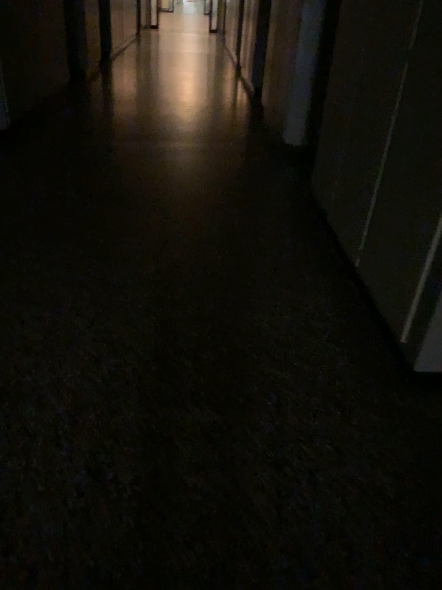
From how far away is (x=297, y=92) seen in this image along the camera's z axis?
4672mm

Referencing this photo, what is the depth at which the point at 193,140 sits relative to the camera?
16.3ft

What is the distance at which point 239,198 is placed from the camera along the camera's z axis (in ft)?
12.3

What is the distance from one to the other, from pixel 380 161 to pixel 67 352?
166cm

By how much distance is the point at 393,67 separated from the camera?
2184 mm

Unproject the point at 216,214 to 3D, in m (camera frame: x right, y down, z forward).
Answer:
(-0.03, -0.52, 3.46)

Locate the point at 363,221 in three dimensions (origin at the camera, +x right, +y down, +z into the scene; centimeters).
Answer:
(73, -34, 248)

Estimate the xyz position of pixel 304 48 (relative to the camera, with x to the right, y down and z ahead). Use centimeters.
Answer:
(77, -221, 450)

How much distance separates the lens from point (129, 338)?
7.14 feet

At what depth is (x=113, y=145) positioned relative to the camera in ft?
15.3

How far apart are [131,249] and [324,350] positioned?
1337 mm

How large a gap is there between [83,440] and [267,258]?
1.62m

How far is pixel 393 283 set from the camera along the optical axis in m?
2.11

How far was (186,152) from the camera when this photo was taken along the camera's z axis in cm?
463

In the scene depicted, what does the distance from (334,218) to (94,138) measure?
113 inches

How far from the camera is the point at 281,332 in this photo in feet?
7.50

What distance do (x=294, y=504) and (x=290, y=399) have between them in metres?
0.47

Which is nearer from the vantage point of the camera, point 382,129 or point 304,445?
point 304,445

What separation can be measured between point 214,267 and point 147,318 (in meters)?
0.62
